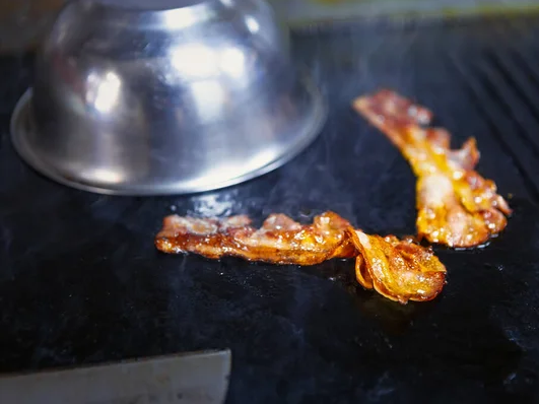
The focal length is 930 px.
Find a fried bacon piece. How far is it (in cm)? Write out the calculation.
Pixel: (312, 249)
Edge pixels: (163, 224), (444, 271)
Span in the image = √((444 - 163)² + (271 - 224)²) = 285 px
Real span ≈ 15.1 cm
Distance = focal length × real span / span in the image = 930 × 15.1 / 285 = 49.3 cm
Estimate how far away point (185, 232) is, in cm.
50.1
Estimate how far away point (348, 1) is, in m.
0.722
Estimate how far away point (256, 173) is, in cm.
54.4
